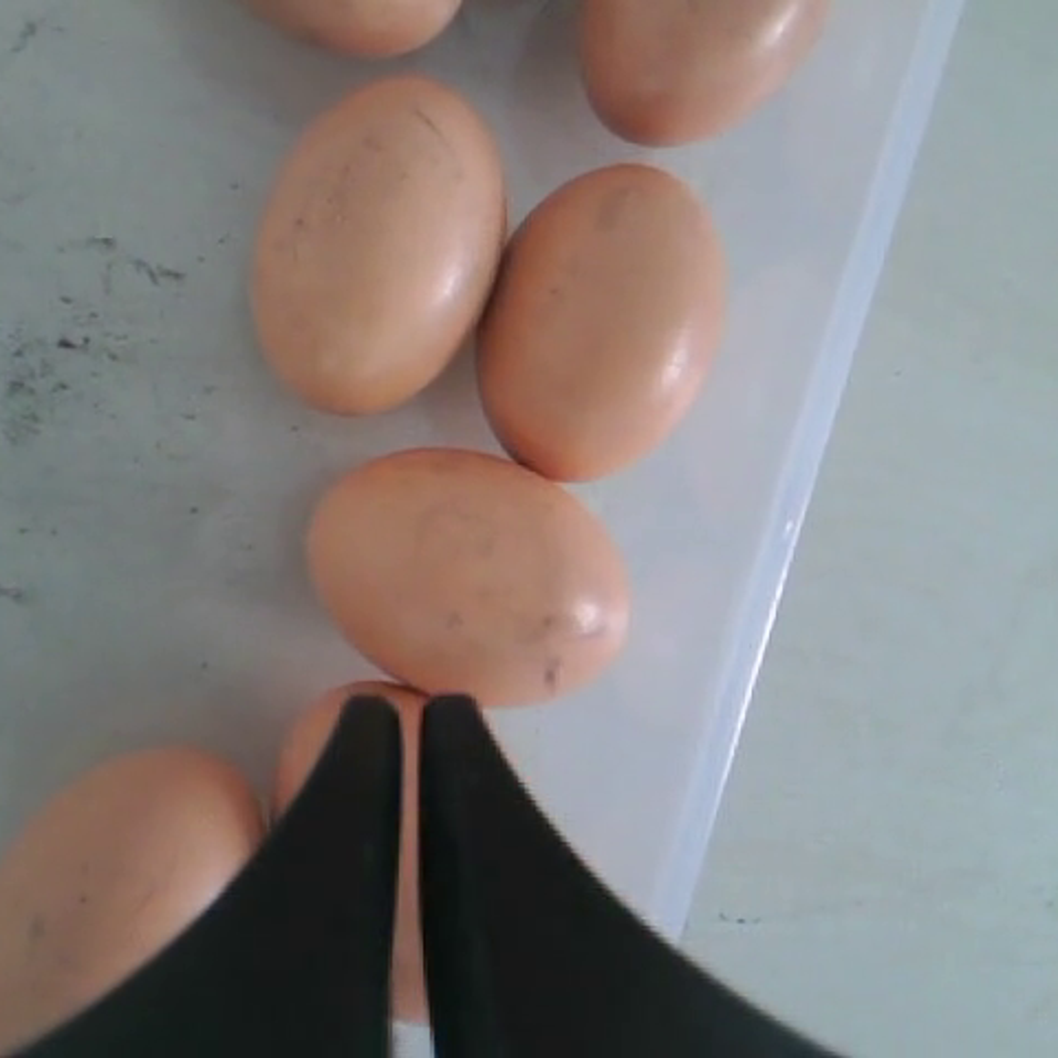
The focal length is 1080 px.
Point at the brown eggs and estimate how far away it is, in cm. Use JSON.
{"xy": [468, 578], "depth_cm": 17.5}
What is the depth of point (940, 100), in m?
0.239
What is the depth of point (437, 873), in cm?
9.2
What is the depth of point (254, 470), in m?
0.207
